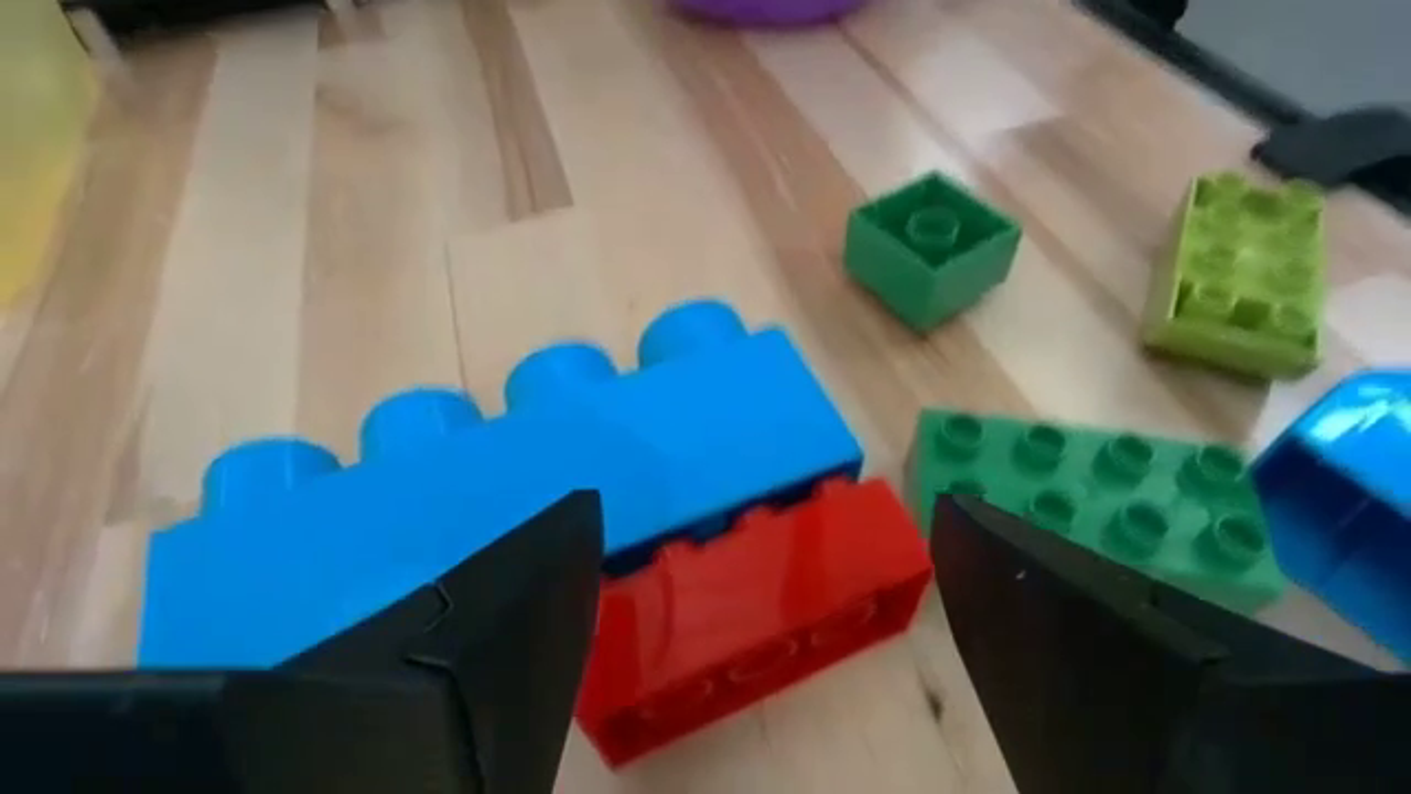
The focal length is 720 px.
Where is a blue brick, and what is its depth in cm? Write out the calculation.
Location: (697, 437)
Endpoints: (146, 592), (817, 383)
Size in the image = √((817 - 146)² + (592 - 383)²) = 703 px
Real size ≈ 12.5 cm
Distance = focal length · real size / size in the image = 720 · 12.5 / 703 = 12.8 cm
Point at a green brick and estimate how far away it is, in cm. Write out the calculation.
Location: (933, 243)
Endpoints: (876, 198), (982, 292)
Size in the image = √((982 - 876)² + (292 - 198)²) = 142 px
Real size ≈ 3.7 cm
Distance = focal length · real size / size in the image = 720 · 3.7 / 142 = 18.8 cm
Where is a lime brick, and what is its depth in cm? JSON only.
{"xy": [1242, 274], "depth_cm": 17.3}
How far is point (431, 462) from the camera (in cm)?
13.6
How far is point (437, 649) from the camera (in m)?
0.060
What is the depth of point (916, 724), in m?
0.131
